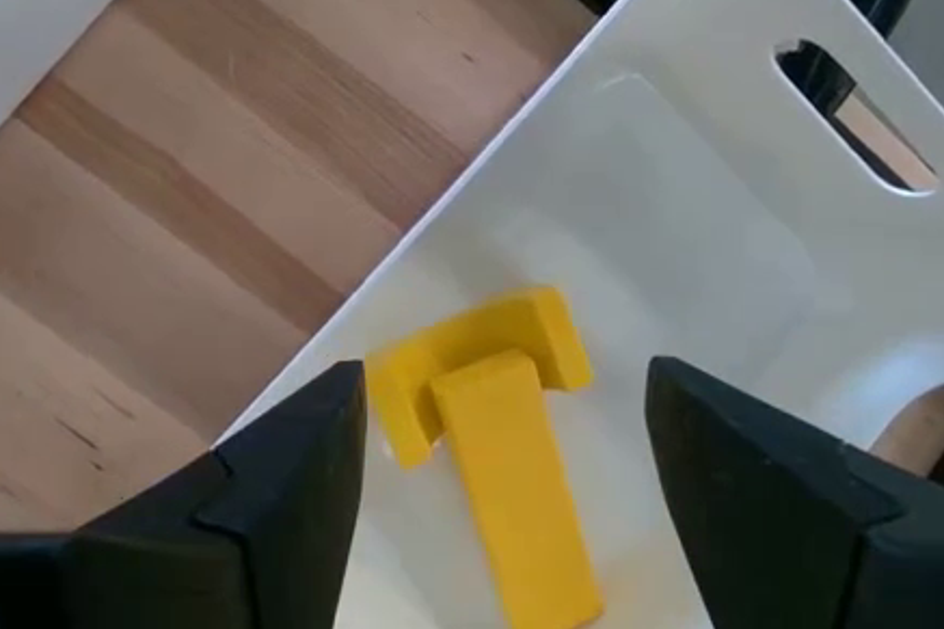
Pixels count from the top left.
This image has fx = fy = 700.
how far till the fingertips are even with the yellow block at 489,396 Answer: 0.083m or so.
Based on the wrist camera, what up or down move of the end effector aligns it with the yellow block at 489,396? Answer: Jog 0.052m down.
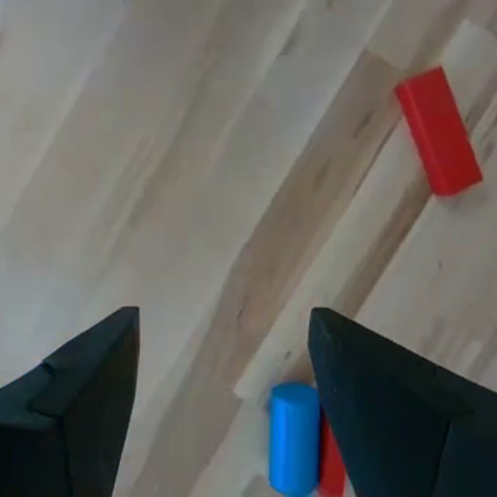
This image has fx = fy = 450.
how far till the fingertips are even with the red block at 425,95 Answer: 0.184m or so.
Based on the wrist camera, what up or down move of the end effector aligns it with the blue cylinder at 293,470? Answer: Jog 0.169m down.
